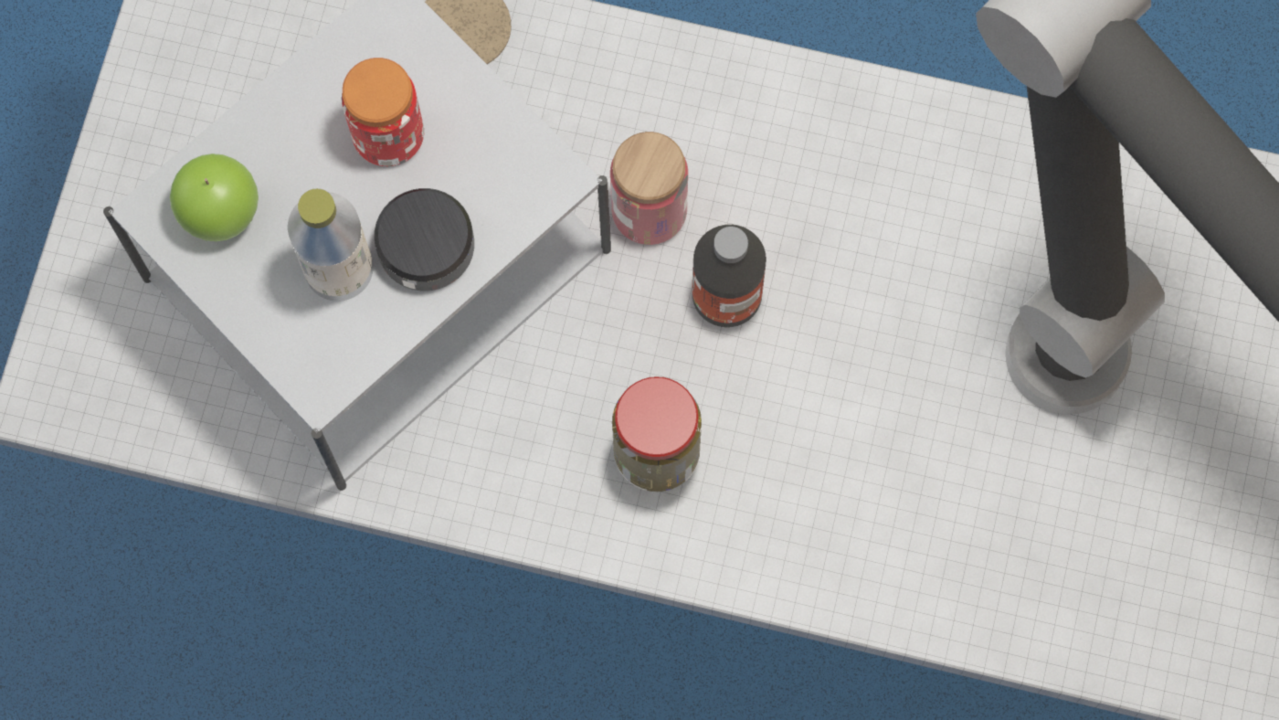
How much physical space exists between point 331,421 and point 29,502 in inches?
43.92

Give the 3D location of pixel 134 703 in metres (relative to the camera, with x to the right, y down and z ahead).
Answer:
(-0.604, 0.411, 3.265)

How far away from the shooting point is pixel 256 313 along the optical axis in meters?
2.36

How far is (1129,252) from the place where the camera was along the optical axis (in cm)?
235.7

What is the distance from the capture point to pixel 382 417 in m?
2.52

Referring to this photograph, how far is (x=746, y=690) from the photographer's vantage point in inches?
128.52

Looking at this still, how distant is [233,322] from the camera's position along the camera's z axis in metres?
2.36

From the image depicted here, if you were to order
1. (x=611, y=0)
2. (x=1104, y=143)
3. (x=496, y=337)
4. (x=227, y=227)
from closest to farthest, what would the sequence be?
(x=1104, y=143) → (x=227, y=227) → (x=496, y=337) → (x=611, y=0)

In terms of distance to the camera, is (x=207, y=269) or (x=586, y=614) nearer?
(x=207, y=269)

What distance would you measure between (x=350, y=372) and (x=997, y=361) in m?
0.61

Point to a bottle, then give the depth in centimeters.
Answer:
(330,245), 224.4 centimeters

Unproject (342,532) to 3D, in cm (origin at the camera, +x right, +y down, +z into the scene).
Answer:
(-36.2, 21.0, 332.2)

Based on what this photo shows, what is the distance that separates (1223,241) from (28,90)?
6.401 ft

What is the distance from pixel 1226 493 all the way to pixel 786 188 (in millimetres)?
499

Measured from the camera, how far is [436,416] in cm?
253.1

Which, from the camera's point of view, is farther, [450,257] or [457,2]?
[457,2]

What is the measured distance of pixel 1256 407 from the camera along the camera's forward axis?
2.53 m

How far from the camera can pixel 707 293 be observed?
8.120 feet
